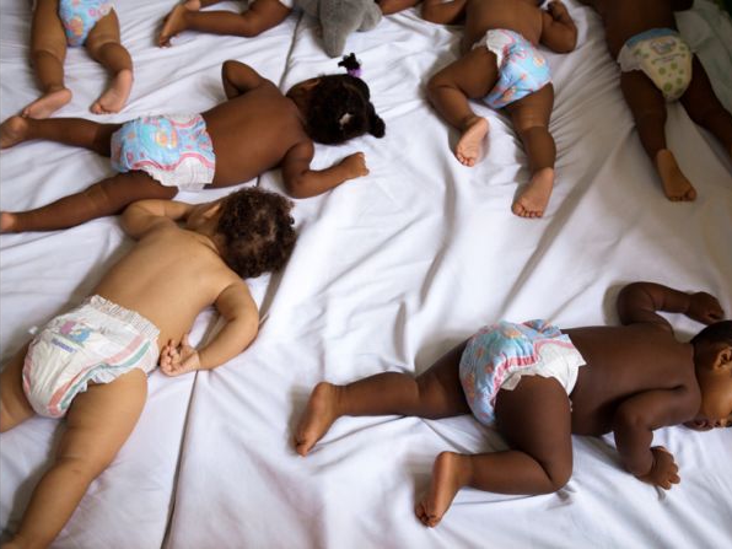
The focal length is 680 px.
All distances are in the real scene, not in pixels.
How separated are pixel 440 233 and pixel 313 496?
2.08 ft

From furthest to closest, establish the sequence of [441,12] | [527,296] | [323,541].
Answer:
[441,12] → [527,296] → [323,541]

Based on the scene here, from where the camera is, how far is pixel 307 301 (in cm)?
135

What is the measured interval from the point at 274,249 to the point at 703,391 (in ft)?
2.77

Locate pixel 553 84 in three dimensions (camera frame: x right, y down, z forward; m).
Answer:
(0.50, -0.51, 1.81)

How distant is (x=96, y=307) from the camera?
123cm

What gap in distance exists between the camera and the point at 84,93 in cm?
175

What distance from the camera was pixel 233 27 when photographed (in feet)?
6.28

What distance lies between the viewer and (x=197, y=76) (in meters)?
1.80

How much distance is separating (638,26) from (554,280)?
0.88 m

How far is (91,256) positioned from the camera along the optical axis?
4.66ft

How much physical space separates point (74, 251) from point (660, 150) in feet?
4.28

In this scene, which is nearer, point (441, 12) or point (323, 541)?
point (323, 541)

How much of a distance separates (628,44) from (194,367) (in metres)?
1.37

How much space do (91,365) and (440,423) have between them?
593mm

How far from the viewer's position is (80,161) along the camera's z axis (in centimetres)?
159

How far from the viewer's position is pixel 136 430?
118 cm

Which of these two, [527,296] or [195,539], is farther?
[527,296]

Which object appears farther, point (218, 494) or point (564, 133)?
point (564, 133)

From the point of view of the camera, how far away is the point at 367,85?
1775 millimetres

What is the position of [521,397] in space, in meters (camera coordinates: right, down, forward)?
(0.26, 0.20, 1.11)

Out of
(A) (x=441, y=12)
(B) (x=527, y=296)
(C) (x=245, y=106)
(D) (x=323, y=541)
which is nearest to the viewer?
(D) (x=323, y=541)

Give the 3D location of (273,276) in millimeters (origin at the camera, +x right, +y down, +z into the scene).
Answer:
(-188, 5, 1411)
